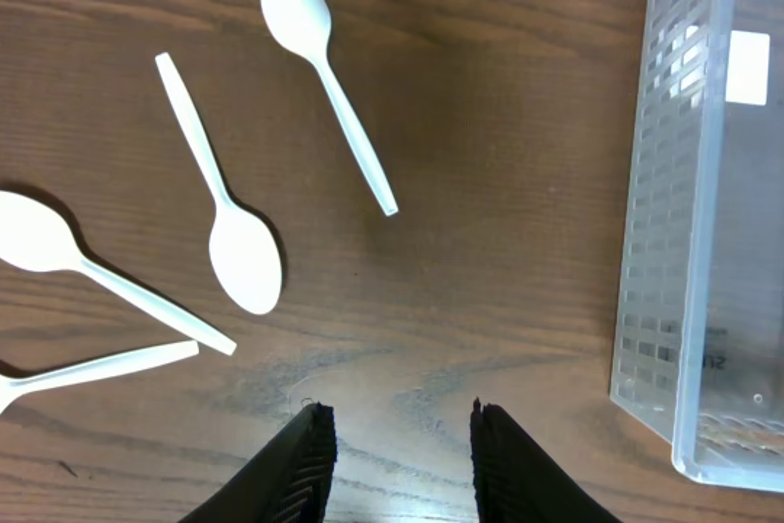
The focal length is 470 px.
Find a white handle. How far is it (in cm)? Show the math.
Location: (129, 362)
Edge pixels: (17, 387), (197, 347)
Size in pixels = √((197 - 17)² + (387 - 347)²) = 184 px
Actual size ≈ 10.6 cm
Depth = focal length × actual size / size in pixels = 470 × 10.6 / 184 = 27.1 cm
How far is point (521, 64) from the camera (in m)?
0.291
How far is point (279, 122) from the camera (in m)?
0.285
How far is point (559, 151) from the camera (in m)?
0.290
